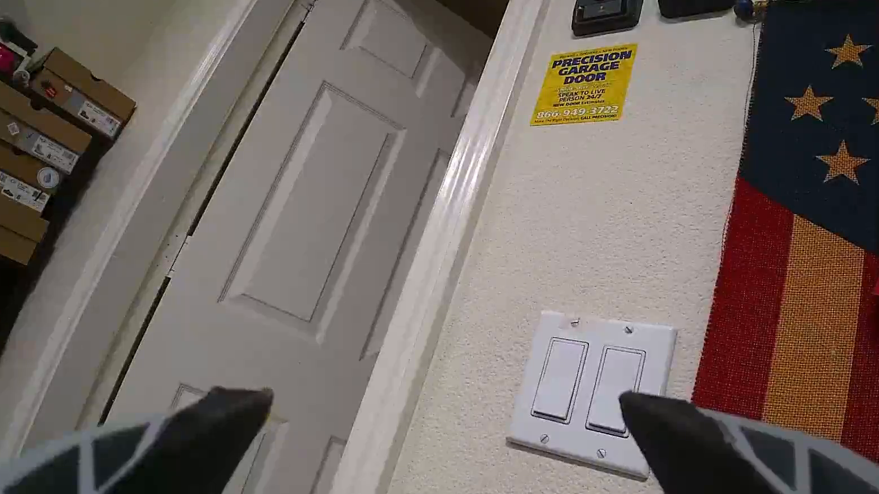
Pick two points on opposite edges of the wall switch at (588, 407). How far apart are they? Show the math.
Actual span ~ 11.0 cm
Opposite edges: (577, 459), (608, 319)
Span in pixels = sqrt((608 - 577)**2 + (459 - 319)**2) = 143 px
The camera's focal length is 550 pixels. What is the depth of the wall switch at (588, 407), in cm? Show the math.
Distance = focal length * actual span / span in pixels = 550 * 11.0 / 143 = 42.3 cm
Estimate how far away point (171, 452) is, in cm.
8.1
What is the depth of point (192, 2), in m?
1.537
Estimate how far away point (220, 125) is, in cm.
122.4
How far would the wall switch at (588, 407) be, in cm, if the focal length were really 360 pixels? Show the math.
Distance = focal length * actual span / span in pixels = 360 * 11.0 / 143 = 27.7 cm
